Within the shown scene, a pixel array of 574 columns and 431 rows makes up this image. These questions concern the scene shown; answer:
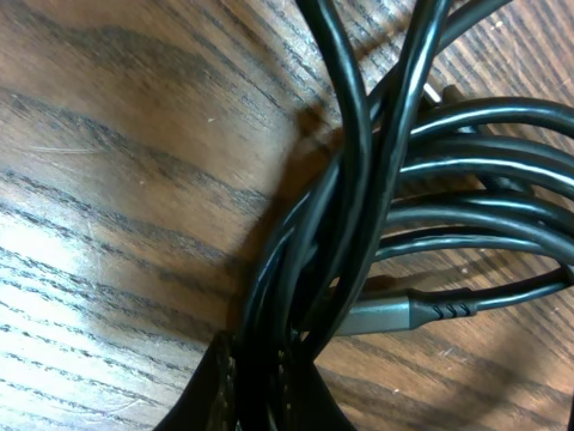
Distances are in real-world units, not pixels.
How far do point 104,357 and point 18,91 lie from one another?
2.47 inches

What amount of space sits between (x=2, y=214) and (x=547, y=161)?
0.11m

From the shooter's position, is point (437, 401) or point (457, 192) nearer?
point (457, 192)

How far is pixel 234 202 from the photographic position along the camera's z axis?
87 millimetres

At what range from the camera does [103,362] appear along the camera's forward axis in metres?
0.09

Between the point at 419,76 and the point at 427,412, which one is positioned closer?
the point at 419,76

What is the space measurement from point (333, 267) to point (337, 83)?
0.04m

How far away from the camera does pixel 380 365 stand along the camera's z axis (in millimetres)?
112

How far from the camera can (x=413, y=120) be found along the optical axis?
2.89 inches

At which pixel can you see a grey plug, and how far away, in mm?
[407,313], 97 mm

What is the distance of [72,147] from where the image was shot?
0.248ft

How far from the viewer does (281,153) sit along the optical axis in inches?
3.35

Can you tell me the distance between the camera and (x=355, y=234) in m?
0.08

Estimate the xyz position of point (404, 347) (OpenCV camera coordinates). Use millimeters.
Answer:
(33, 37, 111)

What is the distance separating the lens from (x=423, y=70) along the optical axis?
0.231 feet

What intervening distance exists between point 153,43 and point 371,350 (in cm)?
9.3

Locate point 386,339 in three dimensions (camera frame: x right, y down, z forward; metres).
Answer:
(0.027, 0.034, 0.109)

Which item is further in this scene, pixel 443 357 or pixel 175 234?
pixel 443 357
